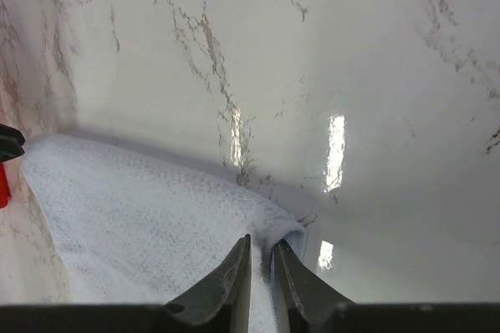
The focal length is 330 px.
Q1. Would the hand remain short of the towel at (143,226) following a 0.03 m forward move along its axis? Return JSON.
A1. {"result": true}

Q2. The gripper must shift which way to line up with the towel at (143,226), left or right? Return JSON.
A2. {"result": "left"}

